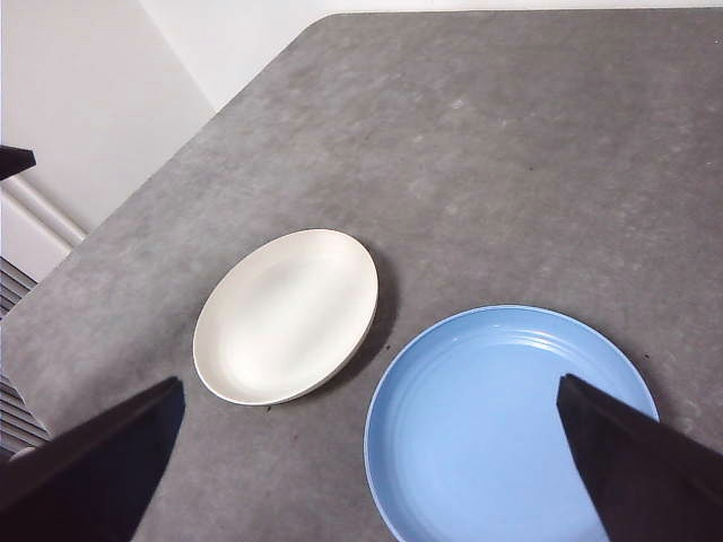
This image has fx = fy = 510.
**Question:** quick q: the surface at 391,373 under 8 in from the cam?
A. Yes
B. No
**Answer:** B

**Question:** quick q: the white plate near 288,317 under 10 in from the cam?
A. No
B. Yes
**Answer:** A

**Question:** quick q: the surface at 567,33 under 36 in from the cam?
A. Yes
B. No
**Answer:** A

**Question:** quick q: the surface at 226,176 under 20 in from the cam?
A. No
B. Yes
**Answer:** A

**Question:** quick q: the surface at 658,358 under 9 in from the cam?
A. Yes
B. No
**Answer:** B

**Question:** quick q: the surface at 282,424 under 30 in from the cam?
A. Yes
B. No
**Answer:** A

